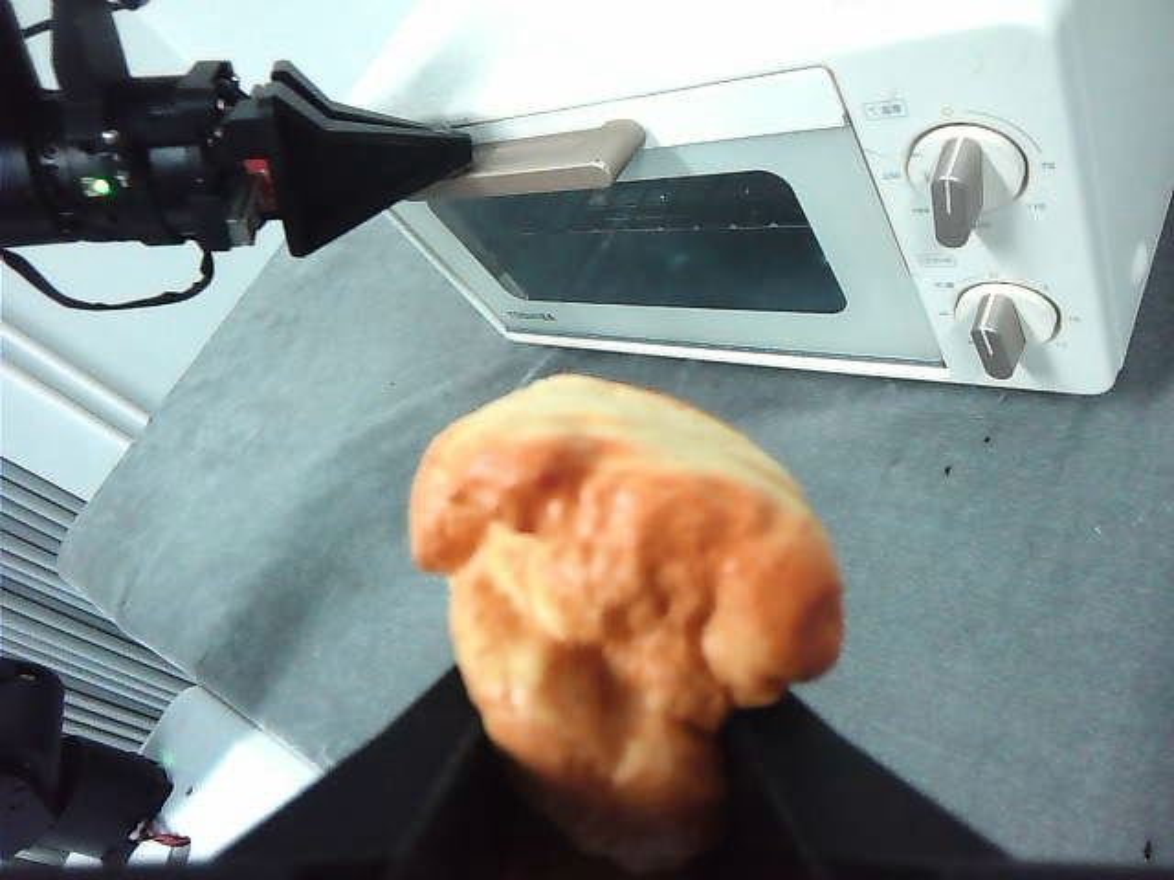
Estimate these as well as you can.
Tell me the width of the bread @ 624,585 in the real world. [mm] Maybe 41 mm.
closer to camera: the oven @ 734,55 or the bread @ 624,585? That's the bread.
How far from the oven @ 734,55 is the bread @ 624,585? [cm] I get 24.3 cm.
